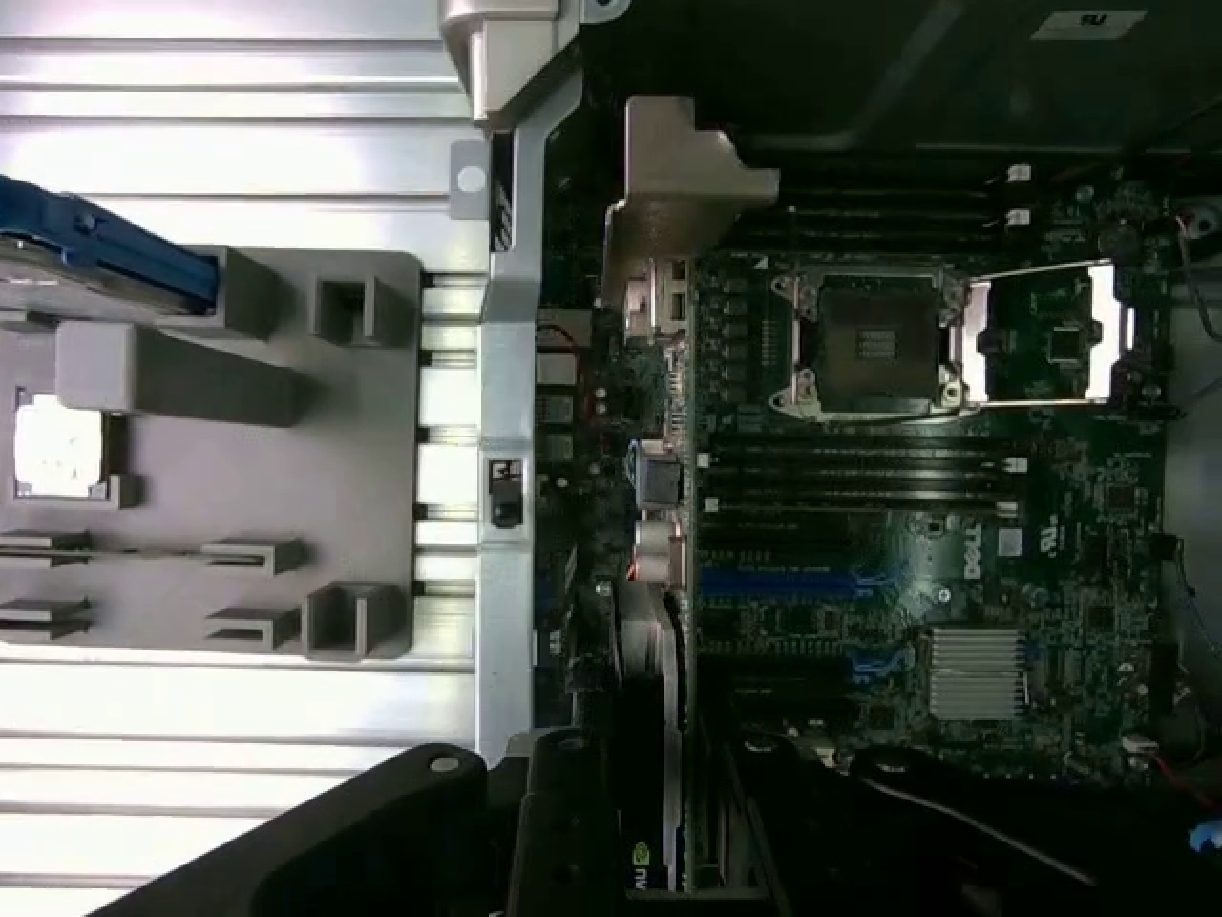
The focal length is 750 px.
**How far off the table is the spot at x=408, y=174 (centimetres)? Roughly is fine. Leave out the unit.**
0

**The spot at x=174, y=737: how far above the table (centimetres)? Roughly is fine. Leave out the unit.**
0

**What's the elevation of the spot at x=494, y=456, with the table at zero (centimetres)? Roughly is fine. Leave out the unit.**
16

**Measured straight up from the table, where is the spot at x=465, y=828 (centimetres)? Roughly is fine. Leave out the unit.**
28

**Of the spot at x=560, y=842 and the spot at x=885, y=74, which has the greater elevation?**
spot at x=560, y=842

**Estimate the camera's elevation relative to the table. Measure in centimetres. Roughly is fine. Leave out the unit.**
38

